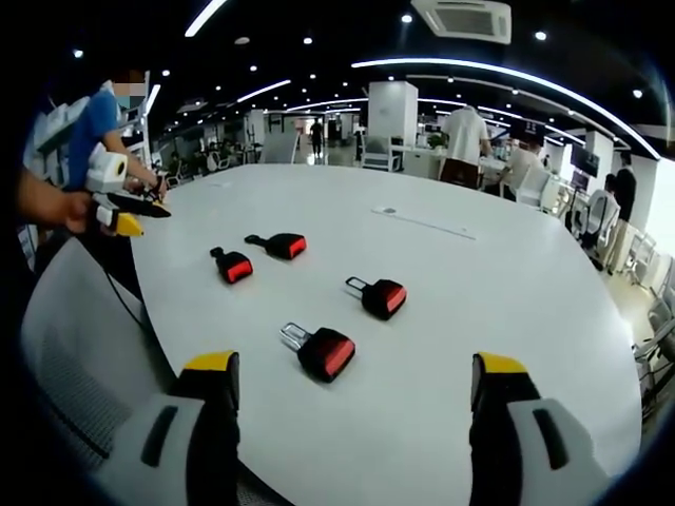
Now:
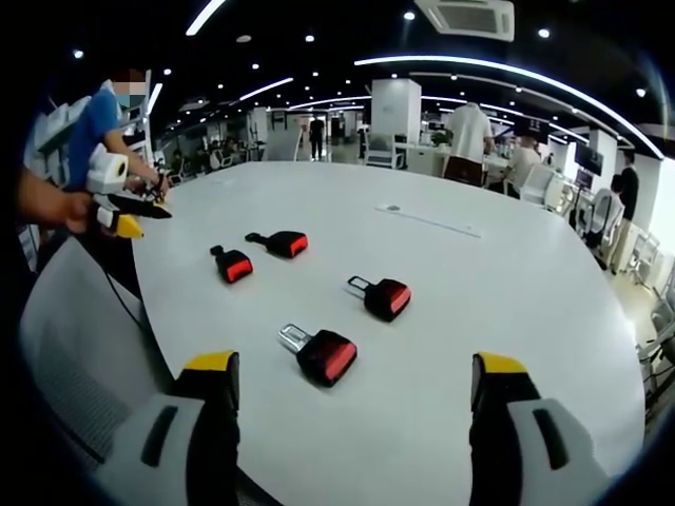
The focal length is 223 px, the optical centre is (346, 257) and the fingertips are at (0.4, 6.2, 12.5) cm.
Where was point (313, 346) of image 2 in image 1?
[313, 343]
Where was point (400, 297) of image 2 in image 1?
[396, 297]
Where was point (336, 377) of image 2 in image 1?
[336, 373]
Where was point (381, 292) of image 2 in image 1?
[377, 292]
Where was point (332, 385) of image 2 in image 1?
[332, 380]
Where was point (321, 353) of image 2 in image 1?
[320, 350]
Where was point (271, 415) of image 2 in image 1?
[272, 412]
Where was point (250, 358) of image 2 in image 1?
[250, 358]
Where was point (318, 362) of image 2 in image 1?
[318, 359]
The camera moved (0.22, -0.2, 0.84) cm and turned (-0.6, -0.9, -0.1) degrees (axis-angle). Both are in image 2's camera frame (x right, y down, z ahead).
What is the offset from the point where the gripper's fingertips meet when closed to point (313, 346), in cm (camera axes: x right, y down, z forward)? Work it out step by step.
Match in image 1: (313, 343)
Lens distortion: small
Without the rotation = (313, 343) rotated by (0.6, 0.9, 0.1) degrees = (317, 340)
Disparity in y = 340 - 346 = -6 px, too small to triangulate
Depth by eye ≈ 20.6 cm
Right of the camera ≈ -3.2 cm
Down from the camera ≈ 8.7 cm
Offset = (right, down, depth) - fingertips = (-3.2, 8.7, 20.6) - (0.4, 6.2, 12.5) = (-3.6, 2.5, 8.1) cm
Would closing now pinch that exact spot? no
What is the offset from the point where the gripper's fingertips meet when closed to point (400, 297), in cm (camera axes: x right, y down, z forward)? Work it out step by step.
Match in image 1: (396, 297)
Lens distortion: small
Without the rotation = (396, 297) rotated by (0.6, 0.9, 0.1) degrees = (400, 295)
Disparity in y = 295 - 297 = -2 px, too small to triangulate
Depth by eye ≈ 26.5 cm
Right of the camera ≈ 6.6 cm
Down from the camera ≈ 4.9 cm
Offset = (right, down, depth) - fingertips = (6.6, 4.9, 26.5) - (0.4, 6.2, 12.5) = (6.2, -1.3, 14.0) cm
Would closing now pinch that exact spot? no
